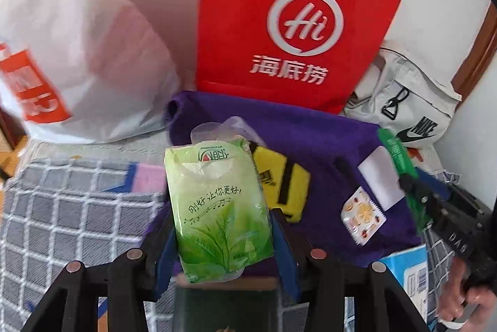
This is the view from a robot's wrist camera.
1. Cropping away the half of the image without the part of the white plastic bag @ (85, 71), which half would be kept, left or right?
left
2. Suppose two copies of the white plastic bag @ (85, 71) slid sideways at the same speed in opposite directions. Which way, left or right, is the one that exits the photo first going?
left
